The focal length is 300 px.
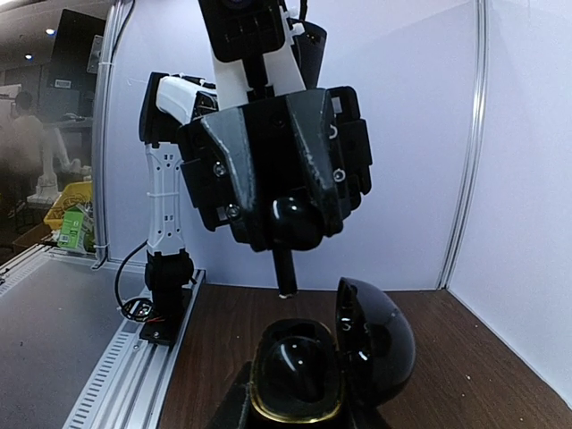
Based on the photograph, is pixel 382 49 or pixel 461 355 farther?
pixel 382 49

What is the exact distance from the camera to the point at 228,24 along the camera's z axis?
0.12 meters

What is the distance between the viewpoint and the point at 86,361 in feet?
1.25

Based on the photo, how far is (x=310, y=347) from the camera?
0.08m

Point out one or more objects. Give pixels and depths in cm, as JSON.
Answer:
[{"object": "black earbud", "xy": [294, 224], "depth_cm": 8.7}, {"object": "open black charging case", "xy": [295, 380], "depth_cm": 6.8}]

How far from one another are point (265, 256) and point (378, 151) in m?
0.40

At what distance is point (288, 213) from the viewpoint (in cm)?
8.8

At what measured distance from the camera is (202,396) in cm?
37.9

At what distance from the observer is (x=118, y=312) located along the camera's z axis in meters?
0.53

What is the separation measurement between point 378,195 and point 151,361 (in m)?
0.65

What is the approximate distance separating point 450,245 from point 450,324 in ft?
0.96

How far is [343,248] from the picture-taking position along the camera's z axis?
80.5cm

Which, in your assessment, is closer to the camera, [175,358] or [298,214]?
[298,214]

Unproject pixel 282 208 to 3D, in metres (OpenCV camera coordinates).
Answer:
(-0.002, -0.001, 0.089)

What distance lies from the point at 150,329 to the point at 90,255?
41.1 centimetres

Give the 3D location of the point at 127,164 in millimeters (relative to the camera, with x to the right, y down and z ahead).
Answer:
(-410, -122, 682)

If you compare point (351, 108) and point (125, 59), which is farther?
point (125, 59)

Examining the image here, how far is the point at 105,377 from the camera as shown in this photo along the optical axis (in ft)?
1.18
